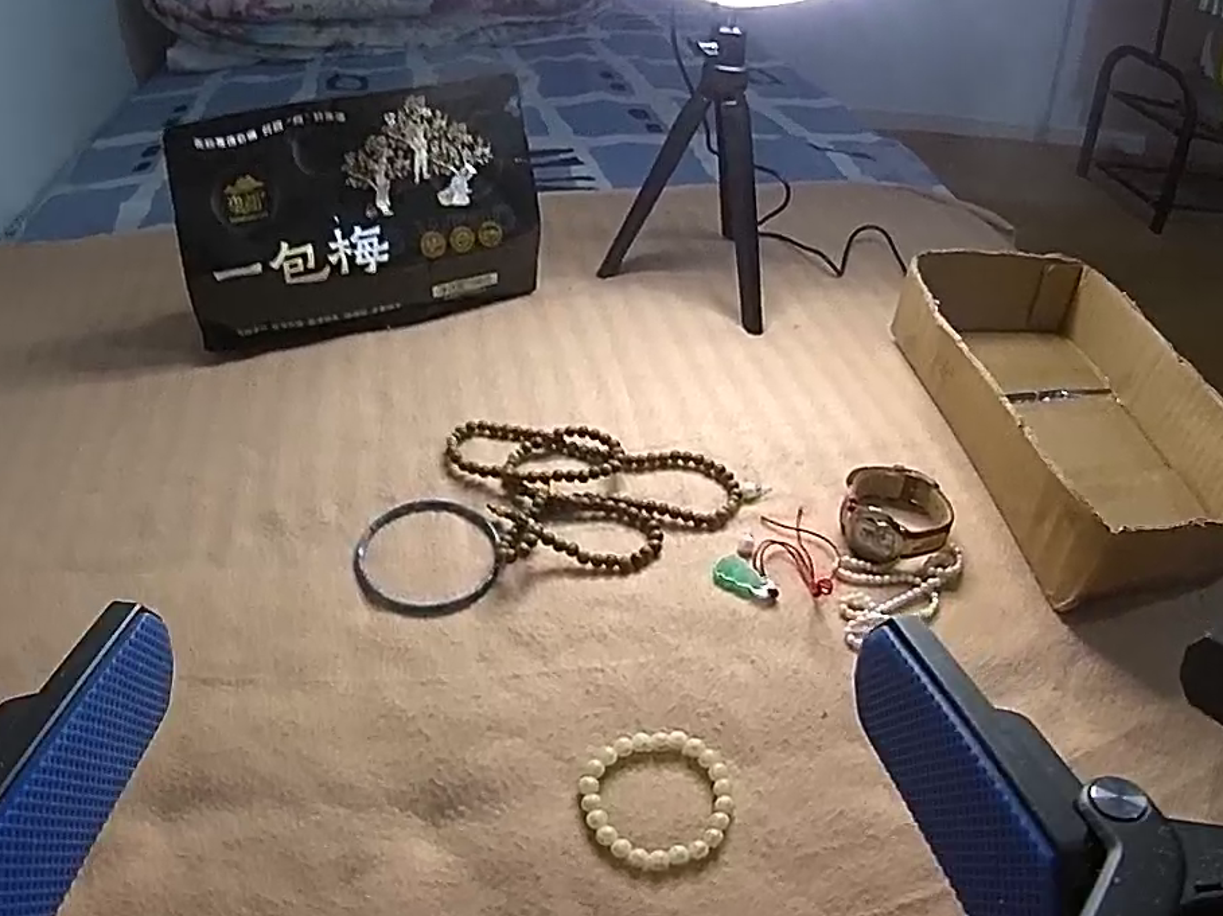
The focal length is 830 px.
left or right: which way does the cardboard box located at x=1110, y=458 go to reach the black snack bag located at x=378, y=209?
left
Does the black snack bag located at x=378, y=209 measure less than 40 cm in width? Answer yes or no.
Yes
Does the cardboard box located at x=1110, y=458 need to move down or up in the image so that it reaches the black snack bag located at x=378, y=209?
up
